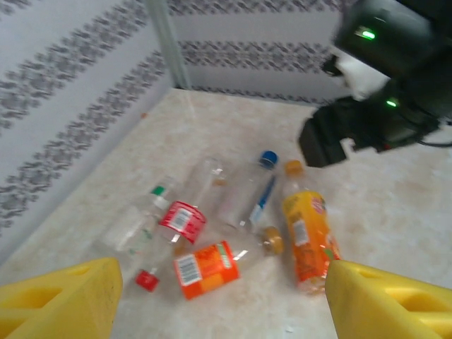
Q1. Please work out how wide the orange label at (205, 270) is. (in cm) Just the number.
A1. 7.3

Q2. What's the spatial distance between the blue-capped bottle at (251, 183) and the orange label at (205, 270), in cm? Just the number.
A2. 16.9

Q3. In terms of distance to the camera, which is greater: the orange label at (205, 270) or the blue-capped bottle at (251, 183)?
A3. blue-capped bottle

